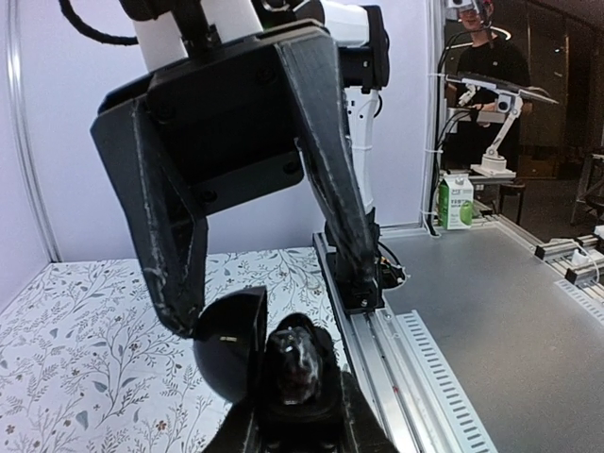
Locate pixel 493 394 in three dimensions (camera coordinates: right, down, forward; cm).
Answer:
(24.6, 21.8, 31.8)

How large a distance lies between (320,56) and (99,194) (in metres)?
0.778

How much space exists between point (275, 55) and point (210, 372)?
9.9 cm

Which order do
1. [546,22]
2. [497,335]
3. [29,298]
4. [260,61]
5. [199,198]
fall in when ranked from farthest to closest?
[546,22] → [29,298] → [497,335] → [199,198] → [260,61]

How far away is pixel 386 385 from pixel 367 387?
0.97 inches

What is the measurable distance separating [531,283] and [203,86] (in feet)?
2.199

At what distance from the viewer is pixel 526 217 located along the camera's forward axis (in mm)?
2476

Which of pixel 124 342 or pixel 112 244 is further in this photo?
pixel 112 244

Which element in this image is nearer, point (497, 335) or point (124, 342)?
point (497, 335)

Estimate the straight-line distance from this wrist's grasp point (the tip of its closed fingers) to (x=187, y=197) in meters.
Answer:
0.083

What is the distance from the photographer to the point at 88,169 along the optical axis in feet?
2.182

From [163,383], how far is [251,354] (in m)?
0.394

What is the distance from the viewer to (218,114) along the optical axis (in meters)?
0.112

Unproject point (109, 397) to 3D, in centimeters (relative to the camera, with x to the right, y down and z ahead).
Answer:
(-25.3, 23.5, 33.6)

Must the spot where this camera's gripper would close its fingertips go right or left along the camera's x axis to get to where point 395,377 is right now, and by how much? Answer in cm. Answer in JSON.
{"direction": "right", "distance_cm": 12.4}

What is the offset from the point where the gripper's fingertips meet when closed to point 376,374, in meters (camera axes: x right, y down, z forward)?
(0.100, 0.146, 0.287)

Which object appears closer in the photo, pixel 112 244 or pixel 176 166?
pixel 176 166

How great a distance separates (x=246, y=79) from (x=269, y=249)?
2.061ft

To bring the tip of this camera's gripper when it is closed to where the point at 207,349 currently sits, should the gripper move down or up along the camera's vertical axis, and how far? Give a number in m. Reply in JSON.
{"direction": "up", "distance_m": 0.021}

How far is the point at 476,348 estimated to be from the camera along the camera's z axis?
0.396 m

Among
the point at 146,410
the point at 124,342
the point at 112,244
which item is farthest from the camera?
the point at 112,244

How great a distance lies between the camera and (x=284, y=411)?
0.223ft

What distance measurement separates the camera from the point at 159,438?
0.290 m

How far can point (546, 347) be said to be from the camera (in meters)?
0.365

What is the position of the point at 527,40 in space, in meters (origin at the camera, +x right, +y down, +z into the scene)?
(2.768, -2.213, 2.796)

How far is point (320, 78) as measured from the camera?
0.092 metres

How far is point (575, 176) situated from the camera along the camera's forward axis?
3401 millimetres
